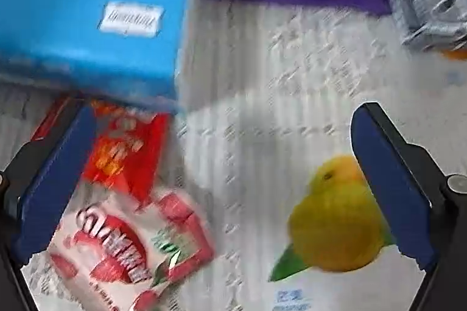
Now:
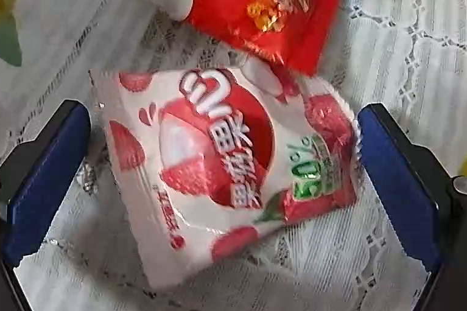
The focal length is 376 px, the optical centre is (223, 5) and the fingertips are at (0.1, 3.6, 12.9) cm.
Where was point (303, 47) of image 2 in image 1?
[140, 176]
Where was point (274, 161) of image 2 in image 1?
[148, 249]
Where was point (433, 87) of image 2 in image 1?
[252, 169]
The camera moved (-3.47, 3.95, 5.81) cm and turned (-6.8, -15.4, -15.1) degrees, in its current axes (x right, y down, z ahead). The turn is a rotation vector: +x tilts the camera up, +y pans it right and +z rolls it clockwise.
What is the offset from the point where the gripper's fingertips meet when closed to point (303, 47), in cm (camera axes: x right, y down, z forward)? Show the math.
In image 1: (140, 176)
Lens distortion: too large to triangulate
Depth ≈ 11.0 cm
Right of the camera = (x - centre x) · depth / focal length = (303 - 223) · 11.0 / 376 = 2.3 cm
Down from the camera = (y - centre y) · depth / focal length = (47 - 5) · 11.0 / 376 = 1.2 cm
From the fingertips = (right, down, depth) - fingertips = (2.3, 1.2, 11.0) - (0.1, 3.6, 12.9) = (2.2, -2.4, -1.9) cm
Between the fingers? no
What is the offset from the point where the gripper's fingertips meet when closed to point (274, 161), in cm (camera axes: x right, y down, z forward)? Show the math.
In image 1: (148, 249)
Lens distortion: too large to triangulate
Depth ≈ 9.3 cm
Right of the camera ≈ 1.3 cm
Down from the camera ≈ 4.1 cm
From the fingertips = (right, down, depth) - fingertips = (1.3, 4.1, 9.3) - (0.1, 3.6, 12.9) = (1.2, 0.5, -3.6) cm
Between the fingers? maybe
